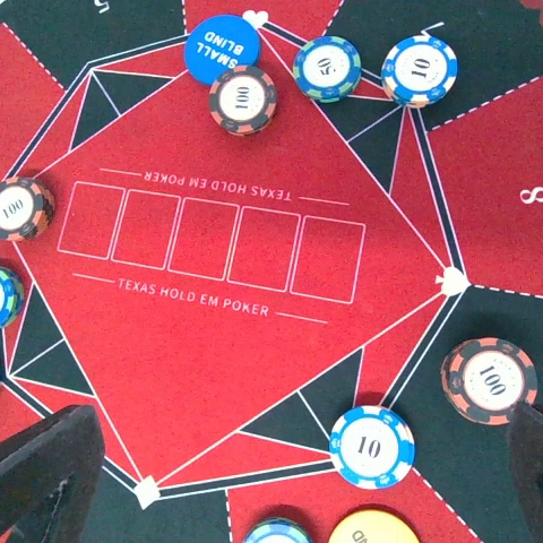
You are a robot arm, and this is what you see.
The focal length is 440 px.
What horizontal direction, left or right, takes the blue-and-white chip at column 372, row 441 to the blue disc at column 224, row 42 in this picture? left
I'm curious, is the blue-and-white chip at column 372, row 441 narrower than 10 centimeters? yep
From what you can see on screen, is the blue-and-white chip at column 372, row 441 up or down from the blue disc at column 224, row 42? down
